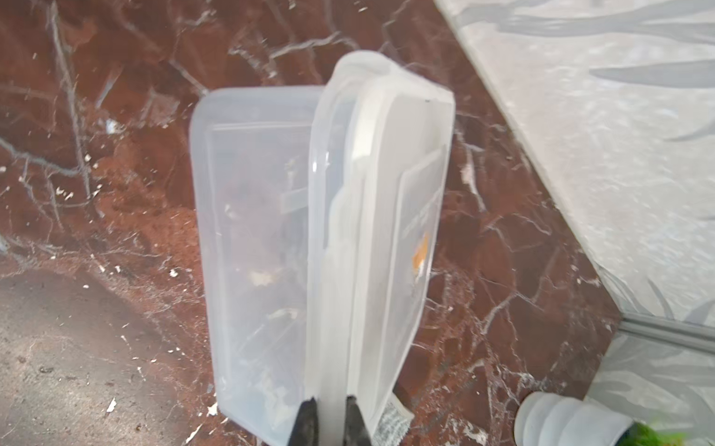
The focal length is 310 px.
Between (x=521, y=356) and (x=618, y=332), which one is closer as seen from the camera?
(x=521, y=356)

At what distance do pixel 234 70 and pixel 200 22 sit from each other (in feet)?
0.147

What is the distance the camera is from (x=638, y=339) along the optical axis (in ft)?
2.071

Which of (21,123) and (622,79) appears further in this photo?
(622,79)

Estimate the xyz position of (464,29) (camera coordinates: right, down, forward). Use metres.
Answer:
(0.140, -0.240, 0.447)

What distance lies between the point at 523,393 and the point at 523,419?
3.5cm

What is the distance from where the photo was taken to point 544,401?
477 mm

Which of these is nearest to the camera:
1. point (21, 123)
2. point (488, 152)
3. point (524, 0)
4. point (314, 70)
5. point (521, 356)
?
point (21, 123)

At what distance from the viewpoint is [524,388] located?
49.7 cm

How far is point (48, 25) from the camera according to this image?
222mm

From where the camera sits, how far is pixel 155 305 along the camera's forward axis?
0.843 ft

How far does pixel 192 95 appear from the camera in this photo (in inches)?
10.71

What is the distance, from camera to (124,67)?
0.810ft

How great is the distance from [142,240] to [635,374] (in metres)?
0.803

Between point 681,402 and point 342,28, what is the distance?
73.2cm

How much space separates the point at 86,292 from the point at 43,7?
208 millimetres

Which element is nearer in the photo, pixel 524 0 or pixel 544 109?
pixel 524 0

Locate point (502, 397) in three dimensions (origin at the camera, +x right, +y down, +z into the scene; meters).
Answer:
(0.209, 0.239, 0.473)

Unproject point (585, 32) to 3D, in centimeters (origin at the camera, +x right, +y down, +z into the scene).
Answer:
(24.7, -19.4, 38.0)

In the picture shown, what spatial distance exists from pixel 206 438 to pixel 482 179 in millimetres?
431

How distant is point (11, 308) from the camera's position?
21.0 centimetres

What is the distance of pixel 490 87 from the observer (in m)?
0.452

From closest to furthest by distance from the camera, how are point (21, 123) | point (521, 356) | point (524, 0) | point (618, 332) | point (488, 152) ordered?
point (21, 123), point (524, 0), point (488, 152), point (521, 356), point (618, 332)
